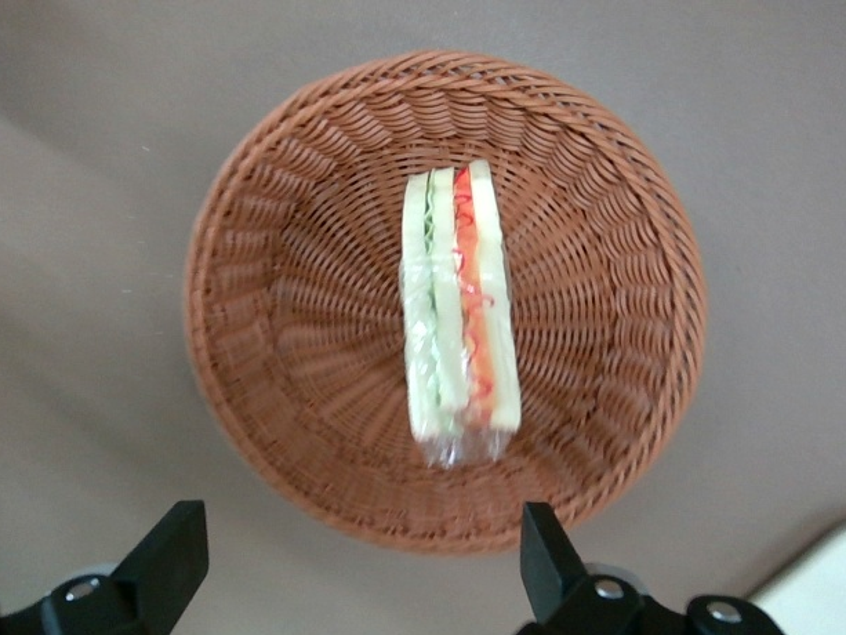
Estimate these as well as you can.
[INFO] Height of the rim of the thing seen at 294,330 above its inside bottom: 4.5 centimeters
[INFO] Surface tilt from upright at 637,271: 27 deg
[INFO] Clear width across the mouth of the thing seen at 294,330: 27.3 centimeters
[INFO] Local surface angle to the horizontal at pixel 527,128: 66 deg
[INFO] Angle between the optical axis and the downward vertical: 16 deg
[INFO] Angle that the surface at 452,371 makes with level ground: 31 deg
